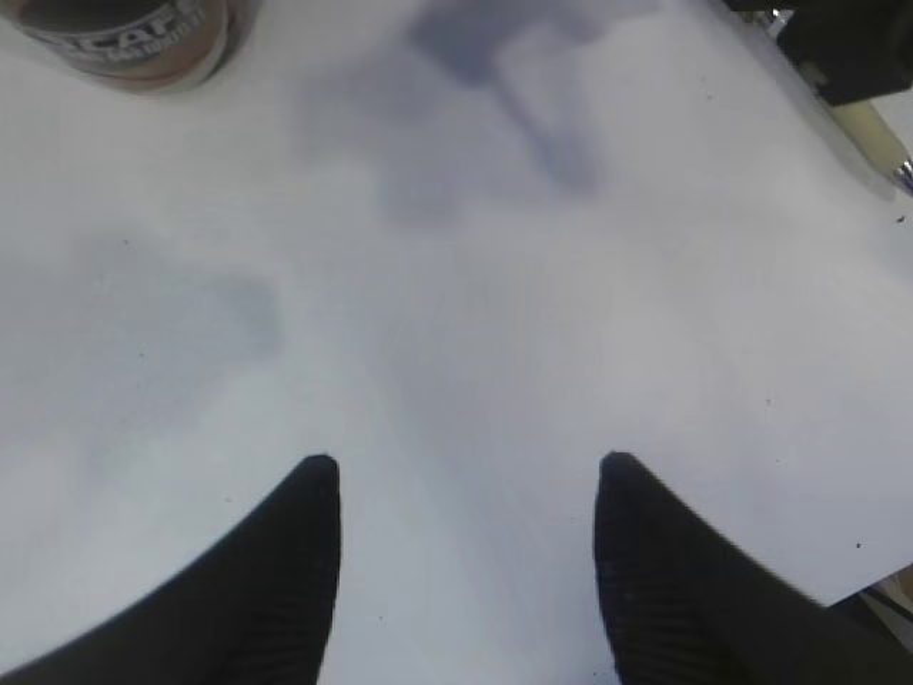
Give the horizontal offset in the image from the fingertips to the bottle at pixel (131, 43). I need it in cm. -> 8.1 cm left, roughly.
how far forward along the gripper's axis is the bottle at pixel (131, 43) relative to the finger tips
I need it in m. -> Something like 0.082 m.
